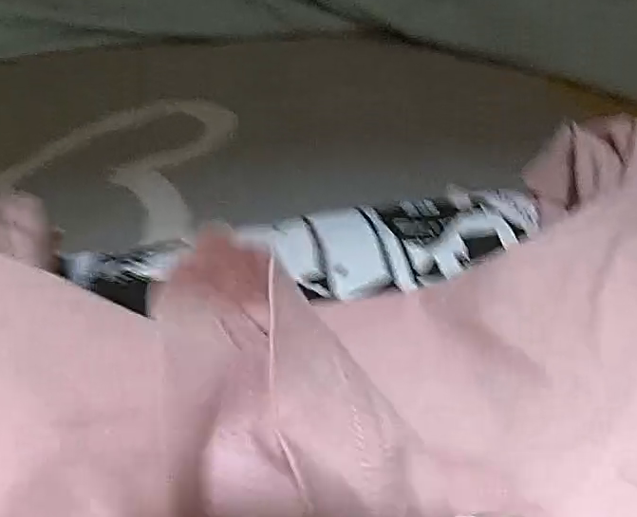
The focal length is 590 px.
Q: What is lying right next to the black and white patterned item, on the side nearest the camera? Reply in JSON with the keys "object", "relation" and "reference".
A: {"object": "pink fabric", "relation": "next to", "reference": "black and white patterned item"}
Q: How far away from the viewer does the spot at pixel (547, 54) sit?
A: Approximately 35.1 cm.
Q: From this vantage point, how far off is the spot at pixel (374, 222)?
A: About 18.5 cm.
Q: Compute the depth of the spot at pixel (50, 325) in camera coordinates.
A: 11.9 cm from the camera.
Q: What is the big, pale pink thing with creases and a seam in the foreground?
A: A piece of pink fabric
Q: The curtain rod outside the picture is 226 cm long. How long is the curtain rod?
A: The curtain rod is 226 cm long.
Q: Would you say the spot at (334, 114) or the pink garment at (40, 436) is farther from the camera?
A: the spot at (334, 114)
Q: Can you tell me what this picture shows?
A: A close-up of creased pink fabric in front of a black and white patterned item, with a darker surface bearing a pale curved marking behind them.
